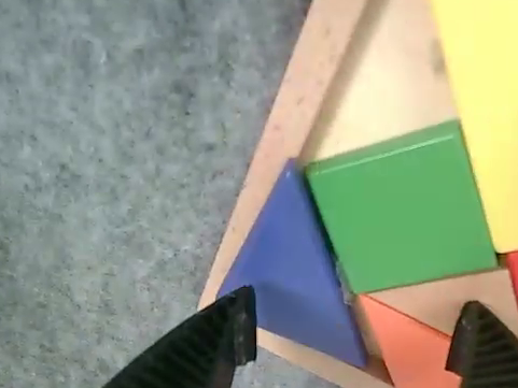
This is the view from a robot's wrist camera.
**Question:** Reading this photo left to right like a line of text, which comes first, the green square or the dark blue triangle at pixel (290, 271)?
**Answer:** the dark blue triangle

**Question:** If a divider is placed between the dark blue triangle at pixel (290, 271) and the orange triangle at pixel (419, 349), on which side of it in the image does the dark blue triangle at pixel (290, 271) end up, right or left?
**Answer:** left

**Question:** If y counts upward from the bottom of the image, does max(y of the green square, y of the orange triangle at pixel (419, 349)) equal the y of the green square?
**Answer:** yes

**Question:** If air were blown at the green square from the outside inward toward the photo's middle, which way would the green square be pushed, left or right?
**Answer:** left

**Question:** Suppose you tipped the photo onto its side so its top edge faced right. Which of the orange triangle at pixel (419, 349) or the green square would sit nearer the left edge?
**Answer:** the orange triangle

